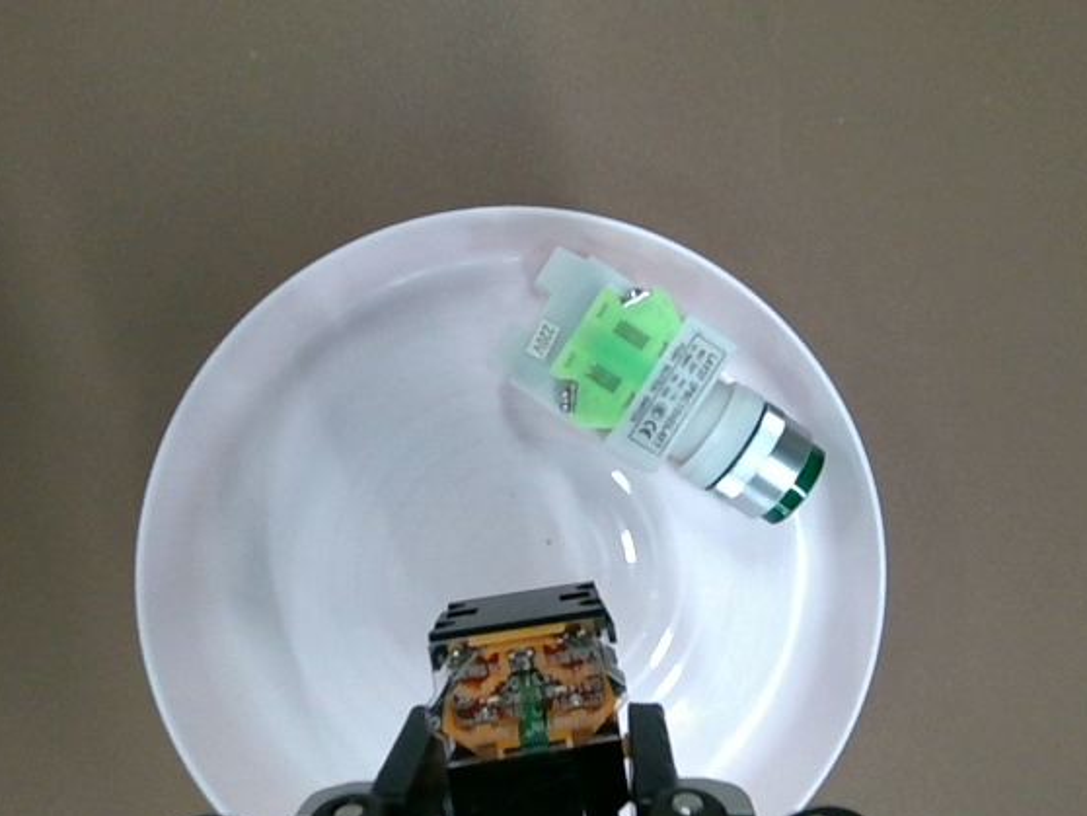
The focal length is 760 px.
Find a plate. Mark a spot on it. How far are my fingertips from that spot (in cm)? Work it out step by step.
Where the fingertips would meet: at (535, 744), depth ≈ 16.4 cm
Plate: at (357, 478), depth ≈ 19.7 cm
Forward = object depth - fingertip depth = 19.7 - 16.4 = 3.3 cm
Right of the fingertips ≈ -4.9 cm
Down from the fingertips ≈ -5.8 cm
Straight-line distance = √(forward² + right² + down²) = √(3.3² + (-4.9)² + (-5.8)²) = 8.3 cm
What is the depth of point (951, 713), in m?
0.215
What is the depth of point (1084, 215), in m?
0.211
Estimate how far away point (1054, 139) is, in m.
0.209
